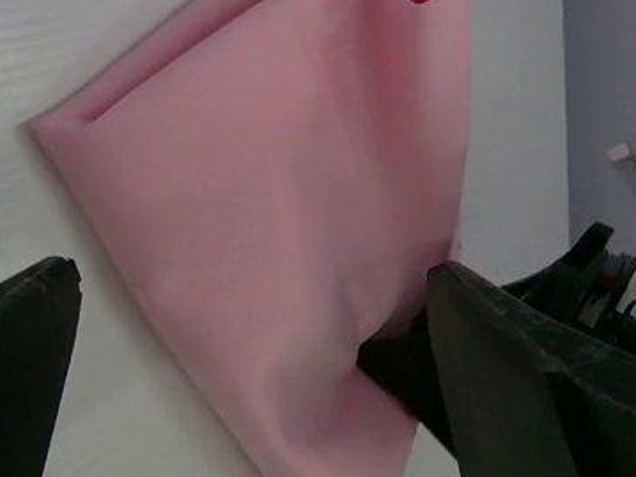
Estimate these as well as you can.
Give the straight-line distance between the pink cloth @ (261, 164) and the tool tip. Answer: 128 millimeters
